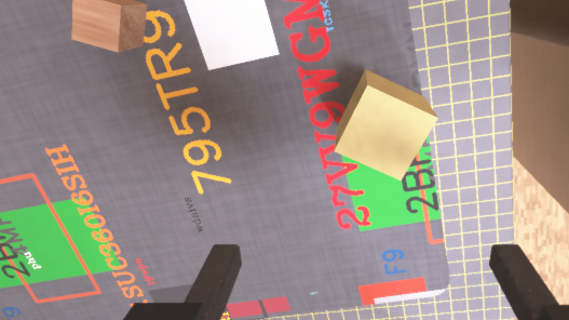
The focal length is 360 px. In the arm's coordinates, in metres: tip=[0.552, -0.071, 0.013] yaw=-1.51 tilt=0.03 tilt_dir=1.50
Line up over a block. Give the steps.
Block: pixel (108, 21)
Spot straight below the gripper: (360, 145)
Offset right in the picture ≈ -0.142 m
Offset up in the picture ≈ 0.087 m
Picture right, in the arm's axes = (cos(yaw), sin(yaw)) = (cos(-1.51), sin(-1.51)) = (0.061, -0.998)
Picture up, in the arm's axes = (-sin(yaw), cos(yaw)) = (0.998, 0.061)
Move = offset right × picture right + offset up × picture up = -0.142 × (0.061, -0.998) + 0.087 × (0.998, 0.061) = (0.078, 0.147) m
Target = tip + move = (0.552, -0.071) + (0.078, 0.147) = (0.630, 0.076) m
Distance to move = √(0.078² + 0.147²) = 0.166 m
Lined up before the move (within 0.02 m)? 0.166 ≥ 0.02, so no
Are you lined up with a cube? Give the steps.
Cube: pixel (383, 125)
Spot straight below the gripper: (360, 145)
Offset right in the picture ≈ 0.012 m
Offset up in the picture ≈ 0.030 m
Picture right, in the arm's axes = (cos(yaw), sin(yaw)) = (cos(-1.51), sin(-1.51)) = (0.061, -0.998)
Picture up, in the arm's axes = (-sin(yaw), cos(yaw)) = (0.998, 0.061)
Move = offset right × picture right + offset up × picture up = 0.012 × (0.061, -0.998) + 0.030 × (0.998, 0.061) = (0.031, -0.010) m
Target = tip + move = (0.552, -0.071) + (0.031, -0.010) = (0.583, -0.081) m
Distance to move = √(0.031² + (-0.010)²) = 0.033 m
Lined up (within 0.02 m)? 0.033 ≥ 0.02, so no
